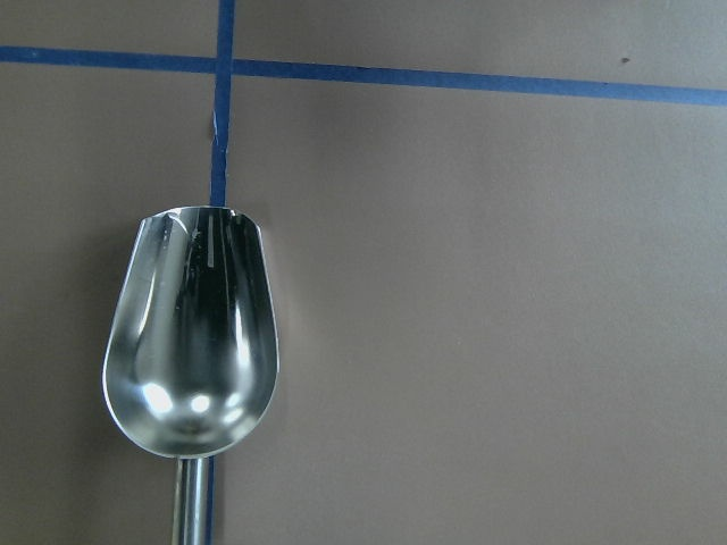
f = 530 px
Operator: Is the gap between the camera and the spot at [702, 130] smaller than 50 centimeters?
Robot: Yes.
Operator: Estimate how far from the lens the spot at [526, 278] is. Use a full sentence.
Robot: The depth at the spot at [526, 278] is 35.1 centimeters.
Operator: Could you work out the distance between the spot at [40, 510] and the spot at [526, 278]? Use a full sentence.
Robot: A straight line from the spot at [40, 510] to the spot at [526, 278] would be 35.5 centimeters long.
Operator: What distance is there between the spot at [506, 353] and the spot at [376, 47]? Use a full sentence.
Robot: The direct distance between the spot at [506, 353] and the spot at [376, 47] works out to 21.9 centimeters.
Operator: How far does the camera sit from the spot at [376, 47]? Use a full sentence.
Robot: Measured from the camera, the spot at [376, 47] is 34.0 centimeters away.
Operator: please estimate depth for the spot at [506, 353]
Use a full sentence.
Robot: In this image, the depth of the spot at [506, 353] is roughly 35.2 centimeters.
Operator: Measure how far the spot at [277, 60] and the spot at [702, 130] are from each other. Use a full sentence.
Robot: The estimated distance from the spot at [702, 130] to the spot at [277, 60] is 28.7 centimeters.
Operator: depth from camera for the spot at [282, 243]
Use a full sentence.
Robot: The camera is separated from the spot at [282, 243] by 34.3 centimeters.
